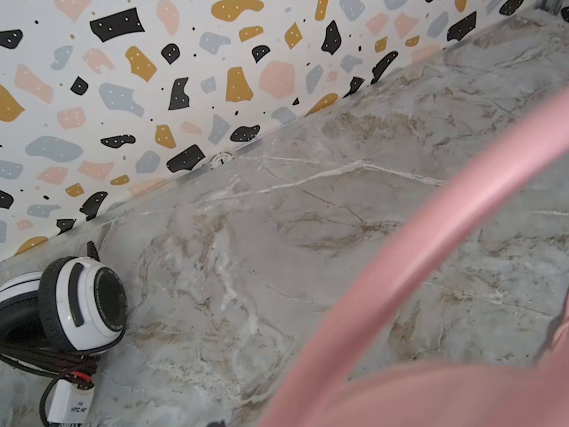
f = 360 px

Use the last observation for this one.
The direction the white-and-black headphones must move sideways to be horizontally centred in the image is right.
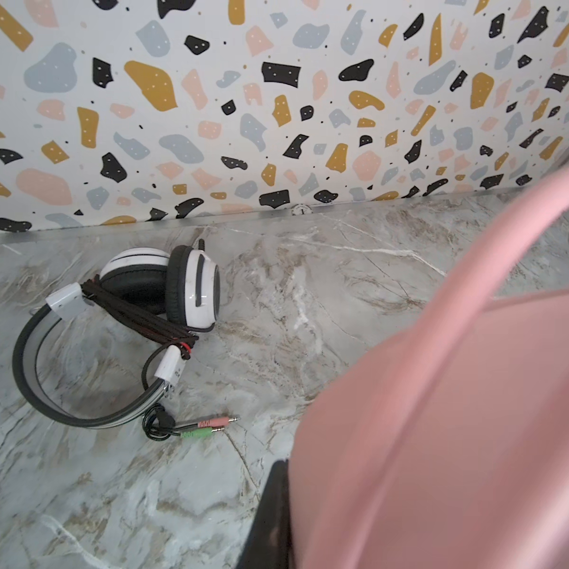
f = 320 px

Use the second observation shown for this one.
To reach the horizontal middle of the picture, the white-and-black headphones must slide right.
